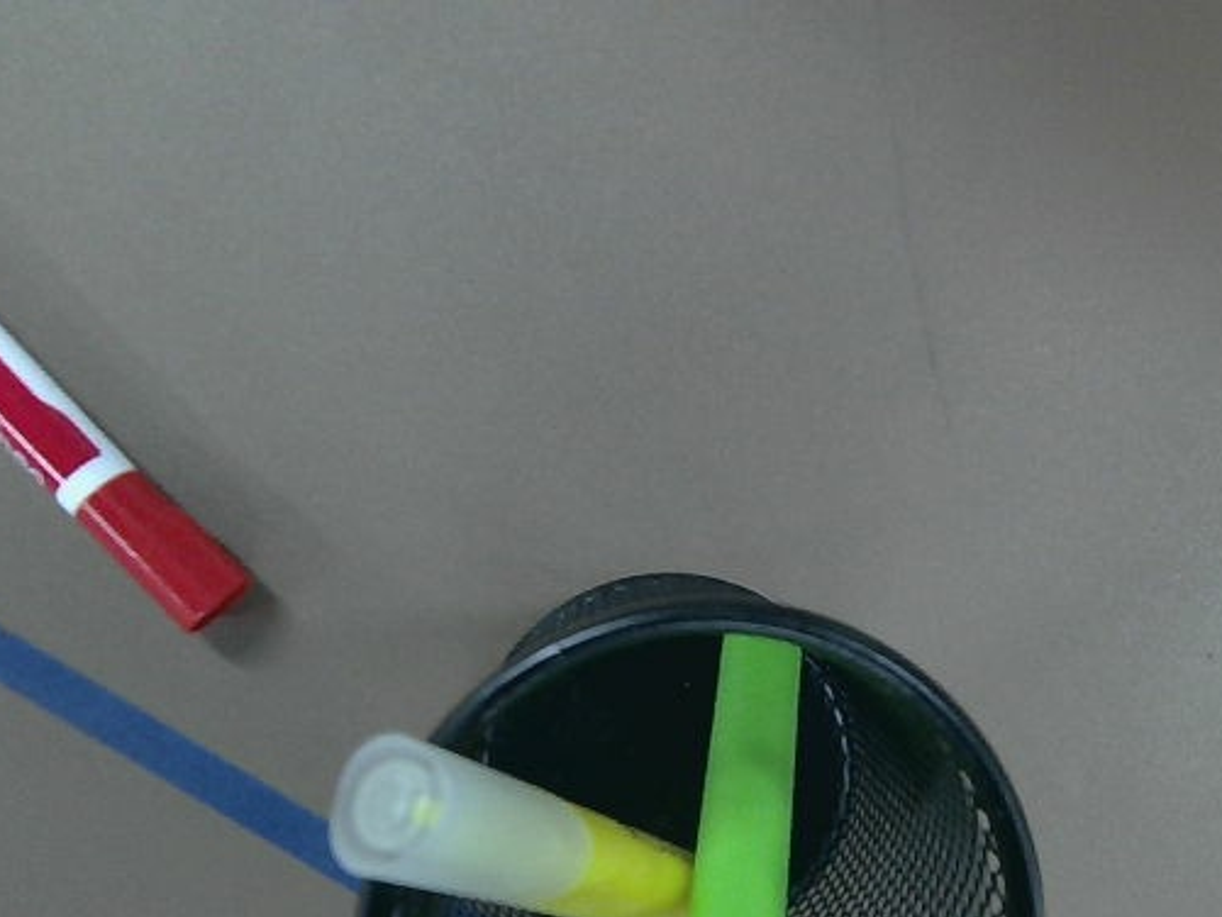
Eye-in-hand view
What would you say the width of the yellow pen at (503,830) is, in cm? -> About 1.5 cm
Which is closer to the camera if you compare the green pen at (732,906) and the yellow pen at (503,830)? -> The yellow pen
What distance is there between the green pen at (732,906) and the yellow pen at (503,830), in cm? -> About 4.1 cm
